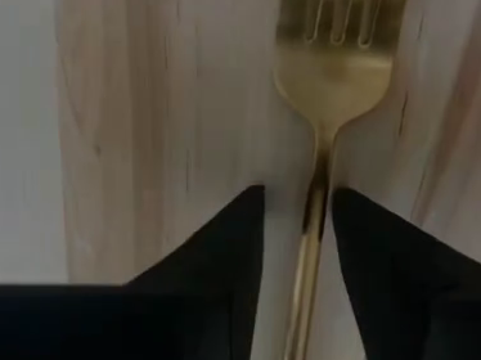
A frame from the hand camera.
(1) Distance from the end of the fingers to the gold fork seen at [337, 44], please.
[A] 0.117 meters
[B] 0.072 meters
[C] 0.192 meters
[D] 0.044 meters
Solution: D
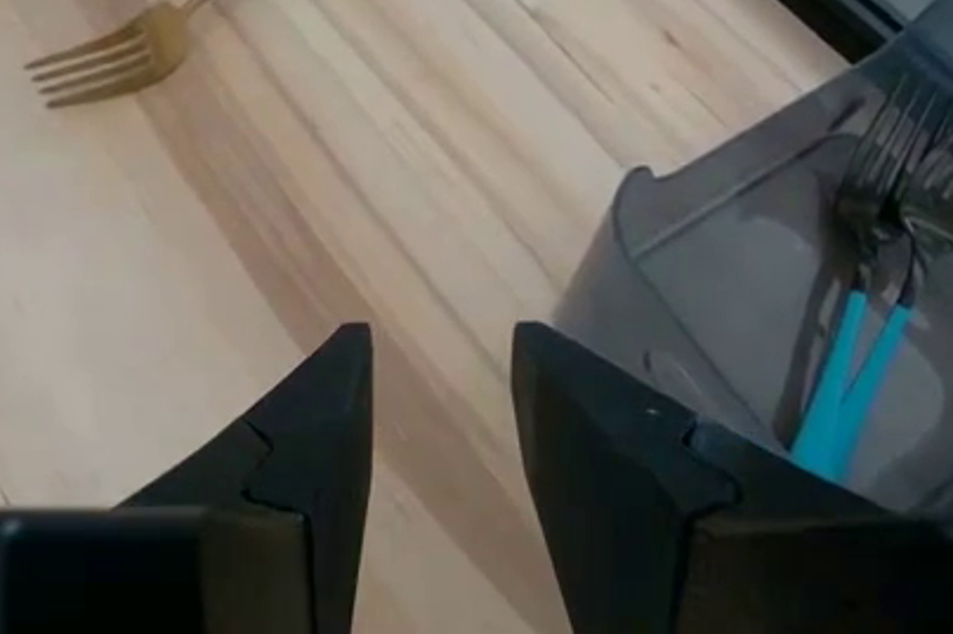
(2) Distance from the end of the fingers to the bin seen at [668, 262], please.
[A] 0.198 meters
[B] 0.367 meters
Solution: A
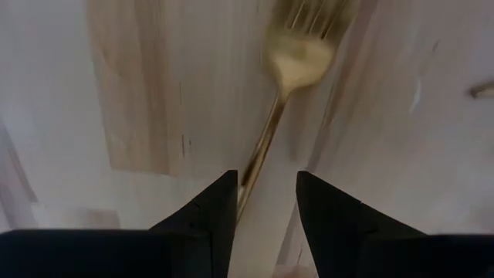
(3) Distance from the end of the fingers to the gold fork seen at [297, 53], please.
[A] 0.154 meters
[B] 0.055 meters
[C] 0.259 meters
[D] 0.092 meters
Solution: B
